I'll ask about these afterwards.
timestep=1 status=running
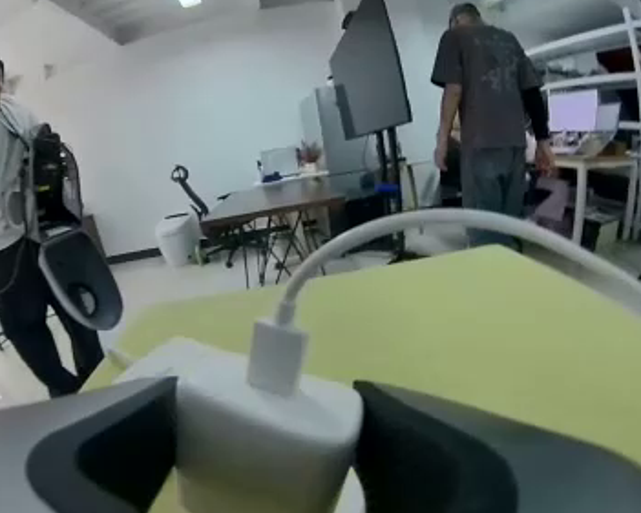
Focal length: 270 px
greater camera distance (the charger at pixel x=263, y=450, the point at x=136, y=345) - The point at x=136, y=345.
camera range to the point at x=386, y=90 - 1.27 m.
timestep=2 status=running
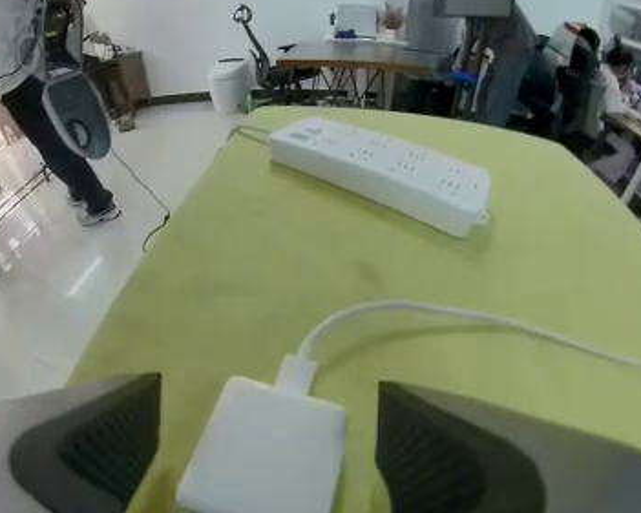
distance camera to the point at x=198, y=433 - 0.11 m.
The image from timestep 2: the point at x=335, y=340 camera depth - 0.15 m.
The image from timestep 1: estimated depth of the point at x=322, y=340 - 0.28 m.
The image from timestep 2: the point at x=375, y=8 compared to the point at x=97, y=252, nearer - The point at x=97, y=252.
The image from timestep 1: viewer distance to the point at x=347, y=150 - 2.53 m.
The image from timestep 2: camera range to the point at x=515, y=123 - 2.81 m.
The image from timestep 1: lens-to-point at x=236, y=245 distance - 2.82 m.
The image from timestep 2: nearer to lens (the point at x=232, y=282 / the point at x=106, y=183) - The point at x=232, y=282.
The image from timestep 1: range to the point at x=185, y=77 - 2.51 m.
